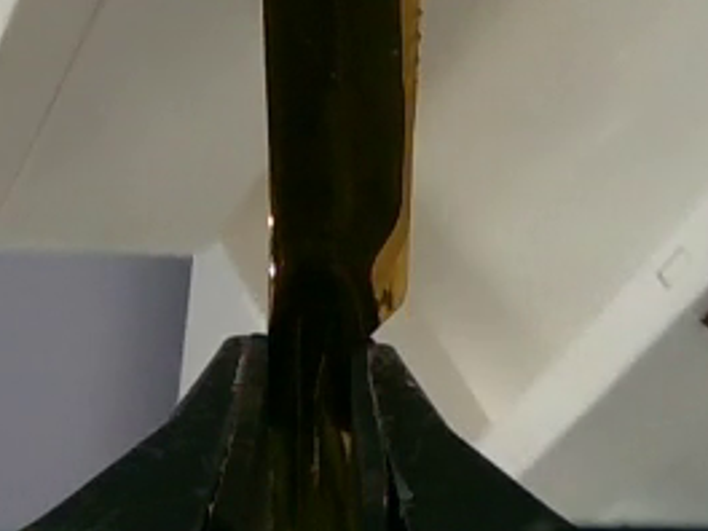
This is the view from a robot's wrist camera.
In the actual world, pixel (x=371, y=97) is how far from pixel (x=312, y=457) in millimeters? Just about 45 mm.
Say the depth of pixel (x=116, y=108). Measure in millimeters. It's about 279 mm away.
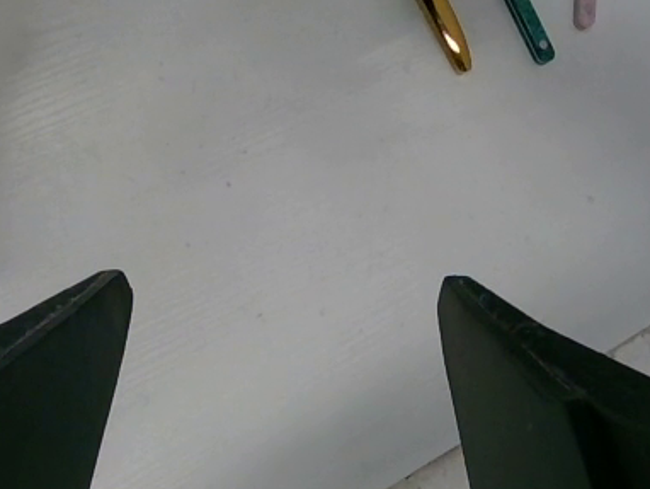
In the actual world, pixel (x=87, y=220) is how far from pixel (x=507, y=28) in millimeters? Just about 280 mm.
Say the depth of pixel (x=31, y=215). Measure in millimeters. It's about 332 mm away.
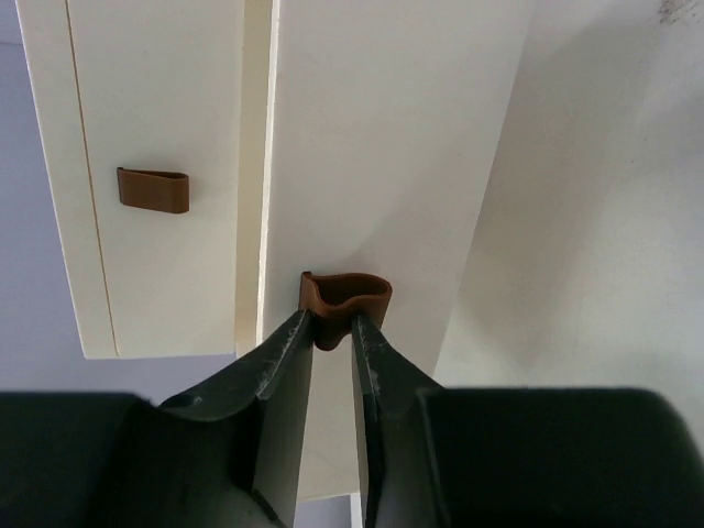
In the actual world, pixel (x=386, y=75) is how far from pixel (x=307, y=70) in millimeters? Just about 22 mm.
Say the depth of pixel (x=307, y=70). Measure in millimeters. It's about 115 mm away.
